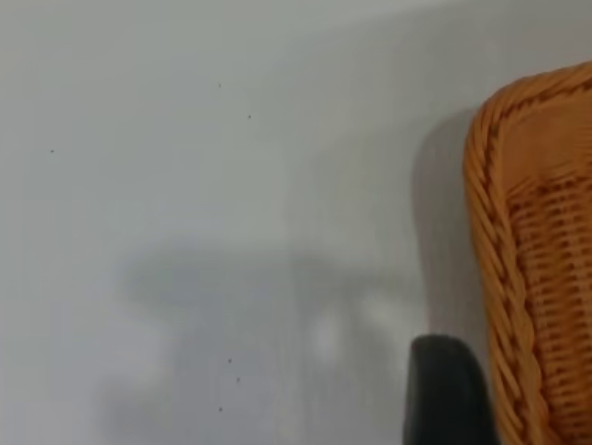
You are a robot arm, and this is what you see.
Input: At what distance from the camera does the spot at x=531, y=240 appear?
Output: 42.0 cm
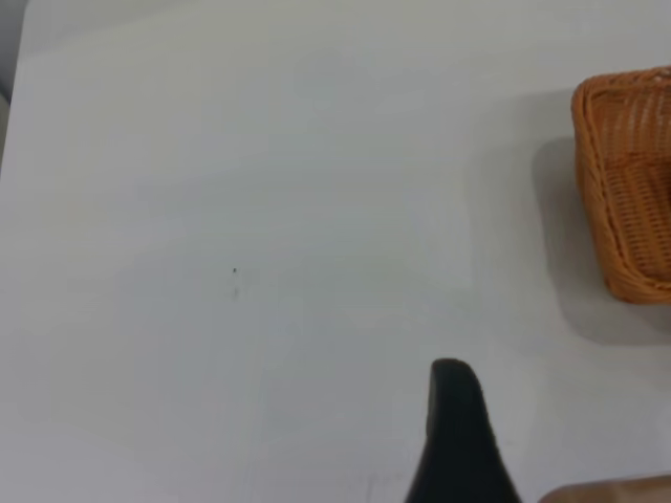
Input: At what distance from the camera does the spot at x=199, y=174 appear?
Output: 59.6 cm
